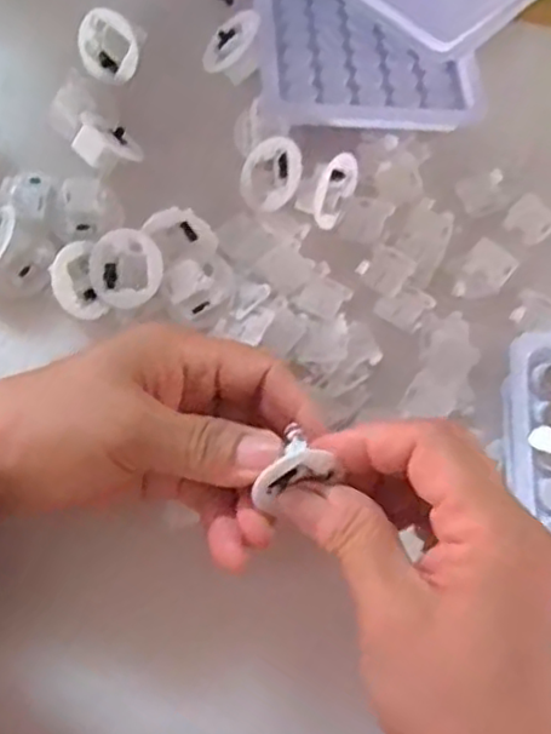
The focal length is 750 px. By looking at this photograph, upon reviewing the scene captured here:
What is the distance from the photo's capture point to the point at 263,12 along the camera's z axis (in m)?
0.354

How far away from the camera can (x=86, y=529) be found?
0.298 meters

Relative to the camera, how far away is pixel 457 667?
214mm

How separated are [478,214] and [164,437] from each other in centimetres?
19.1

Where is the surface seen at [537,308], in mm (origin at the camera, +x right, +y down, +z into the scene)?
(114, -25, 347)

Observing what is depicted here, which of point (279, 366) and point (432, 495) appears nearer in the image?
point (432, 495)

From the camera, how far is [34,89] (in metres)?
0.352

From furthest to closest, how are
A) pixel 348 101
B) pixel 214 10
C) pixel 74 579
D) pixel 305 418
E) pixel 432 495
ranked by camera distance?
1. pixel 214 10
2. pixel 348 101
3. pixel 74 579
4. pixel 305 418
5. pixel 432 495

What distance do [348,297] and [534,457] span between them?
0.101 metres

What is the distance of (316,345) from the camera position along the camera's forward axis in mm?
330

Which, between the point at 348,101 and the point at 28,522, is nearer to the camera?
the point at 28,522

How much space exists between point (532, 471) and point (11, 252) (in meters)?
0.233

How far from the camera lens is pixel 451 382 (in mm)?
331

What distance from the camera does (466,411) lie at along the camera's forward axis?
32.9 centimetres

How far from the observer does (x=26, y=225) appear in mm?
322

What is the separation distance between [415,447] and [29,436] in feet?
0.413

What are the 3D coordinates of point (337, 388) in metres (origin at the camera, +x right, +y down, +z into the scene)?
(0.026, 0.009, 0.329)

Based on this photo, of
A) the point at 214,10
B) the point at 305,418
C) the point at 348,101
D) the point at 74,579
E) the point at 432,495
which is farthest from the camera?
the point at 214,10

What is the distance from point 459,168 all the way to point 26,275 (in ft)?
0.669

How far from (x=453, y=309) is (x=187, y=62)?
171 mm

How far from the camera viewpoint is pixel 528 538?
0.722 ft

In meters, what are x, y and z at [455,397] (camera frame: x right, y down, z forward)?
(0.075, 0.013, 0.329)

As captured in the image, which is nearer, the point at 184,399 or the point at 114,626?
the point at 184,399
